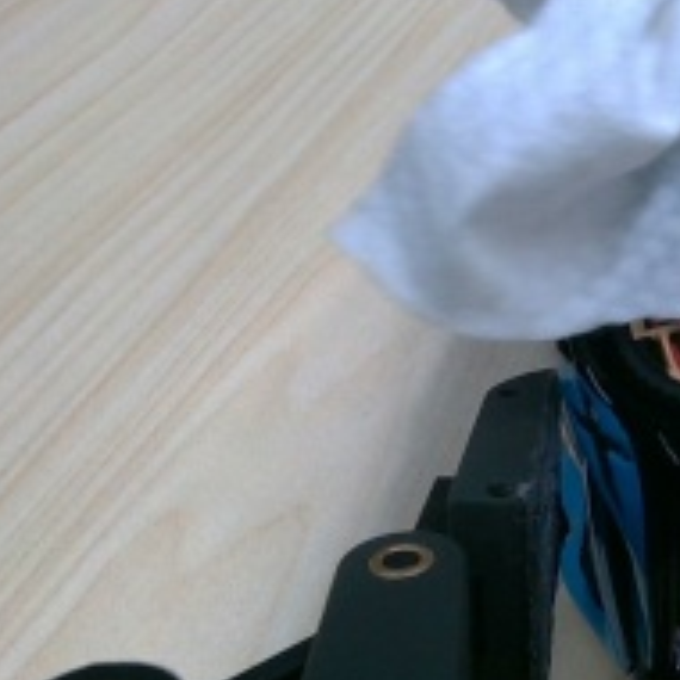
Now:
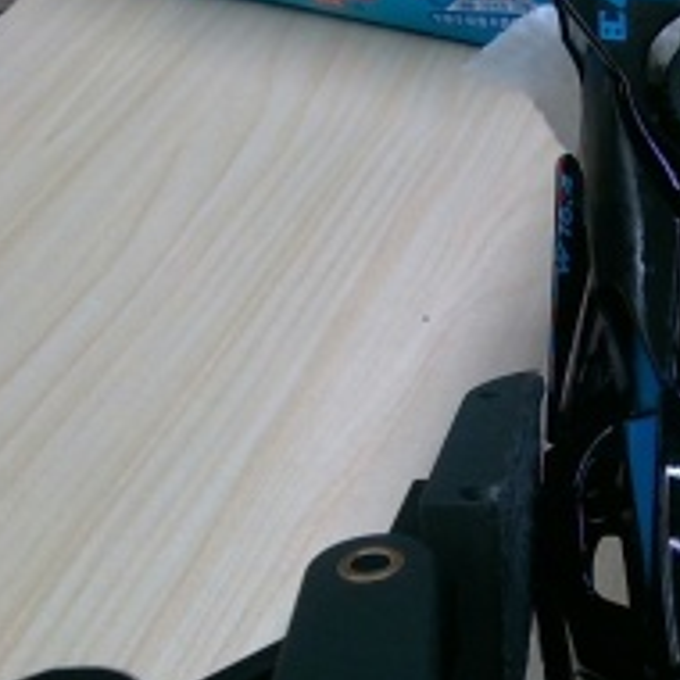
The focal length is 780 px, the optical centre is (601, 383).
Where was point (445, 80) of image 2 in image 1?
out of view
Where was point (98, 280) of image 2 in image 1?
[102, 54]
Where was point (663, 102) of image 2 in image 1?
moved
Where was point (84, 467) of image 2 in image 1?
[72, 212]
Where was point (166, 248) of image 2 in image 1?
[177, 32]
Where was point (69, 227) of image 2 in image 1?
[76, 6]
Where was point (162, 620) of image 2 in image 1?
[142, 350]
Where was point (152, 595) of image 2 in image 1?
[133, 328]
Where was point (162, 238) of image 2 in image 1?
[174, 23]
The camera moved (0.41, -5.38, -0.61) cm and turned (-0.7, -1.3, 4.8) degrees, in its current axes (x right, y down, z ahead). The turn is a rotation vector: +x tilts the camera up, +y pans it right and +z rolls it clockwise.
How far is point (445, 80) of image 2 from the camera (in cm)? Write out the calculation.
Same point in image 1: out of view, so can't triangulate
Depth by eye ≈ 26.4 cm
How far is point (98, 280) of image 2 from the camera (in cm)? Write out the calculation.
Same point in image 1: (102, 54)
Lens distortion: small
Without the rotation = (102, 54) rotated by (0.7, 1.3, -4.8) degrees = (98, 89)
Disparity in y = 89 − 280 = -191 px
Pixels from centre = 89 − 383 = -294 px
Depth = (focal length × move down − pixels from centre × move ahead) / disparity = (780 × (-5.38) − (-294) × (-0.61)) / (-191) = (-4196.4 − 179.34) / (-191) = -4375.74 / (-191) = 22.9 cm
